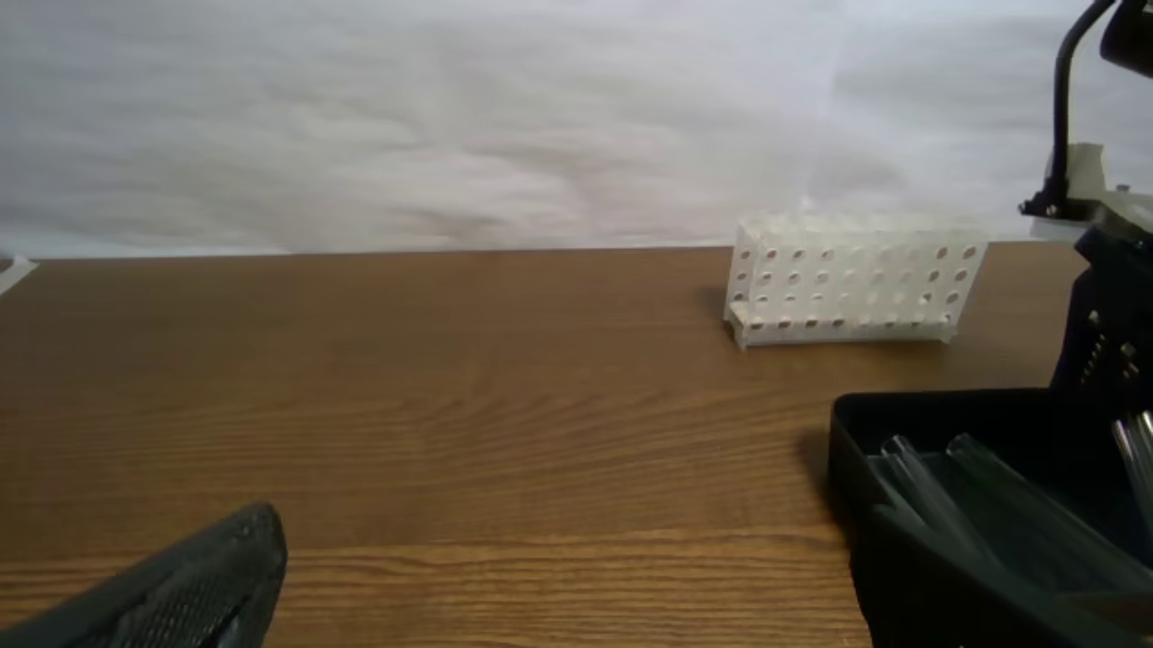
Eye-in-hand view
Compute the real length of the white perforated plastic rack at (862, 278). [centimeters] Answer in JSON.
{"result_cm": 19}
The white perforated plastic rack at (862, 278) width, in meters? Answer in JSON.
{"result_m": 0.10}
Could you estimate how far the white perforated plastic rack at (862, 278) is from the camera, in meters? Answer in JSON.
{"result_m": 0.45}
